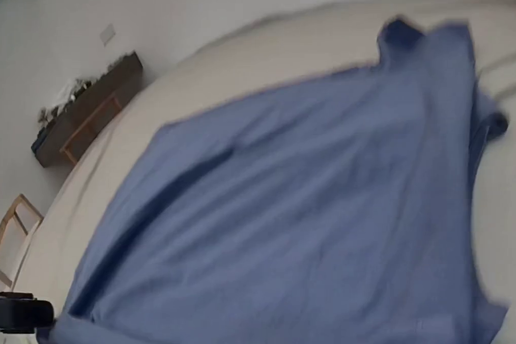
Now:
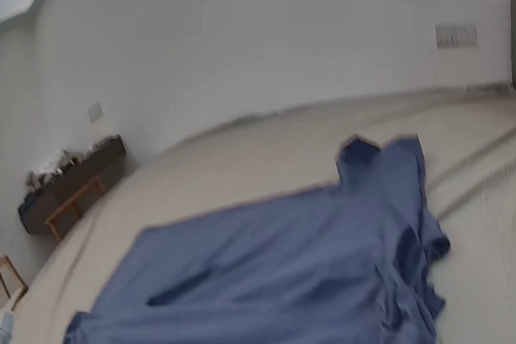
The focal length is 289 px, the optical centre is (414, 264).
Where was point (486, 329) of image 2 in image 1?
out of view
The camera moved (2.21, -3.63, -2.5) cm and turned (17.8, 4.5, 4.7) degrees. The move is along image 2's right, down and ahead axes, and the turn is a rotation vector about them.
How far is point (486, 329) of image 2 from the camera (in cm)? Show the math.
Same point in image 1: out of view, so can't triangulate
Estimated depth: about 23.8 cm
